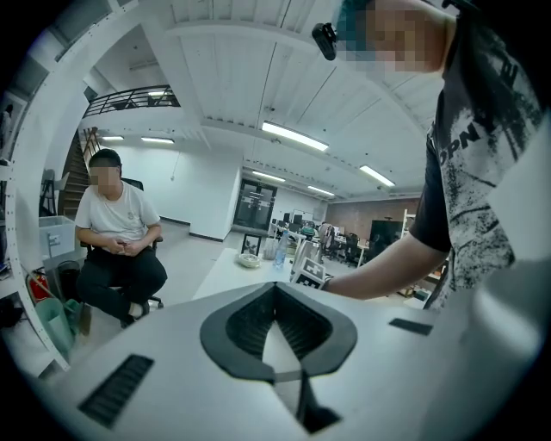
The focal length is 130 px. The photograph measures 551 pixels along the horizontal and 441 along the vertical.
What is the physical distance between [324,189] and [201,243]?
4.547m

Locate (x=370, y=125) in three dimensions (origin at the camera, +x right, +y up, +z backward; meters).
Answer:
(1.597, 1.575, -1.589)

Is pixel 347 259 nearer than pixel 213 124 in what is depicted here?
No

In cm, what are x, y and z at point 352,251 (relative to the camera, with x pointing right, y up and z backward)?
(257.8, -104.4, -387.8)

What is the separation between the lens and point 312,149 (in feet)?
9.226

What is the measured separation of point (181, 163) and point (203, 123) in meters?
1.680

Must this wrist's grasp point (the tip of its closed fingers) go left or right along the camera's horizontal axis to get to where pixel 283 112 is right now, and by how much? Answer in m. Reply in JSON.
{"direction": "right", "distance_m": 0.148}

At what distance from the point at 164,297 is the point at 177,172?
354.8cm

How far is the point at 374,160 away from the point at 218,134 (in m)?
3.949

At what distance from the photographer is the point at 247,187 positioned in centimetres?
481.8

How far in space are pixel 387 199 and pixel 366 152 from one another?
7.444 ft

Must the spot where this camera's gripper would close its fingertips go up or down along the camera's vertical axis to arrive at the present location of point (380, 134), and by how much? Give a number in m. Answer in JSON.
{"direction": "up", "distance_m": 1.562}

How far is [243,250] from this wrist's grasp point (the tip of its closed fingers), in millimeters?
740

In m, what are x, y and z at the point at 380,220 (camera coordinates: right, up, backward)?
(3.546, -0.015, -3.641)

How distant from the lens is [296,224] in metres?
3.692

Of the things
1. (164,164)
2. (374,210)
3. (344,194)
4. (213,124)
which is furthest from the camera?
(344,194)

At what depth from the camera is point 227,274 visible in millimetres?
532

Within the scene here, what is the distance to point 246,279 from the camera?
0.530 metres

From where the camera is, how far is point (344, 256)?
442.6cm

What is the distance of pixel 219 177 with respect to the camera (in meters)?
3.580

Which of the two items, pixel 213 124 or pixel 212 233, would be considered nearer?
pixel 213 124

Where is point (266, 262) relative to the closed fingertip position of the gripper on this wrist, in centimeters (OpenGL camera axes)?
(-6.0, -21.8, -69.2)

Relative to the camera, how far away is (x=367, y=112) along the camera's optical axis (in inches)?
54.10

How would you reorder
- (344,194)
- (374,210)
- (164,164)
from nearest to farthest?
(164,164), (374,210), (344,194)

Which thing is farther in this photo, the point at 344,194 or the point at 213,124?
the point at 344,194

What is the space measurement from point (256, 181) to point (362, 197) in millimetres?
4056

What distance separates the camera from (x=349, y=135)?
203.7 cm
